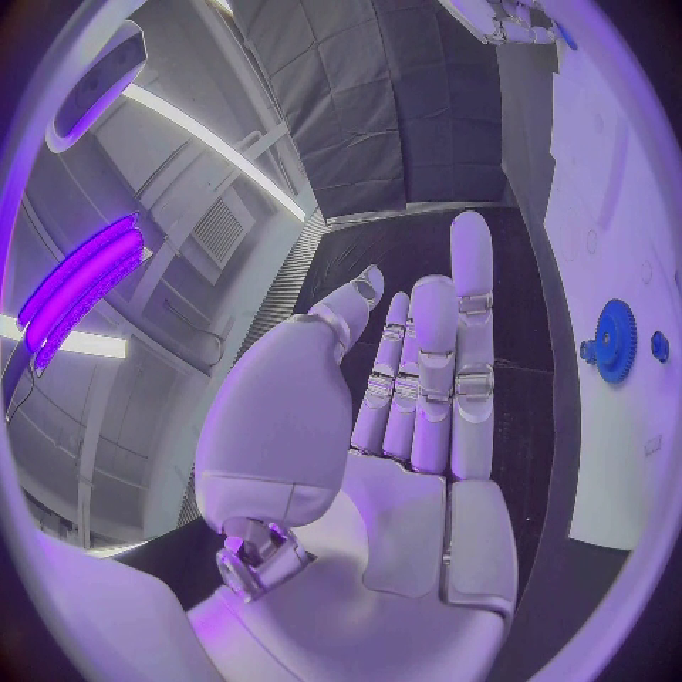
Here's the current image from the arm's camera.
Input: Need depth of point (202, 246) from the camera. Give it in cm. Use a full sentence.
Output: The distance from the camera to point (202, 246) is 123.3 cm.
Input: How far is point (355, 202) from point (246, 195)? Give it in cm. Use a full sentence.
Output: The vector from point (355, 202) to point (246, 195) has a length of 107.9 cm.
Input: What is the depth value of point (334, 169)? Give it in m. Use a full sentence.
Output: From the viewpoint of this photo, point (334, 169) is 1.035 m away.
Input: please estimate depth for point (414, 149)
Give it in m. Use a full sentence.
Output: The z-distance from the camera to point (414, 149) is 0.843 m.
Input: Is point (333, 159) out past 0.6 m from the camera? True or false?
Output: true
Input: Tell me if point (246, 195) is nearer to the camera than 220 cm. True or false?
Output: true
